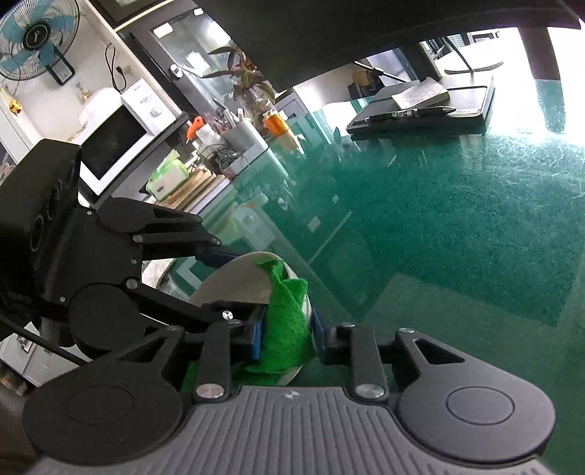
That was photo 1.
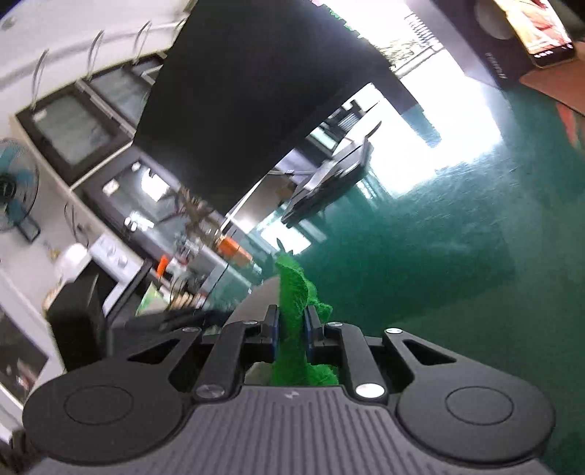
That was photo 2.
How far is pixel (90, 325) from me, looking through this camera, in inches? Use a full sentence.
The distance between the lens and pixel (90, 325) is 5.3 inches.
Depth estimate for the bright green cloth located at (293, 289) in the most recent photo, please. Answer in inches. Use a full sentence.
The depth of the bright green cloth located at (293, 289) in the most recent photo is 5.2 inches.
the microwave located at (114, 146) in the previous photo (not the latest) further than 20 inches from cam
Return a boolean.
true
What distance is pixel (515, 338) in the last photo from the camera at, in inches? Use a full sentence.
Pixel (515, 338) in the last photo appears at a camera distance of 3.9 inches.
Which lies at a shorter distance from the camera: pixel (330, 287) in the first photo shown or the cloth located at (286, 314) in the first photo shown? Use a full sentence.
Between the cloth located at (286, 314) in the first photo shown and pixel (330, 287) in the first photo shown, the nearer to the camera turns out to be the cloth located at (286, 314) in the first photo shown.
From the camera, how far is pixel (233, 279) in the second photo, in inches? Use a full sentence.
The z-distance from the camera to pixel (233, 279) in the second photo is 24.5 inches.
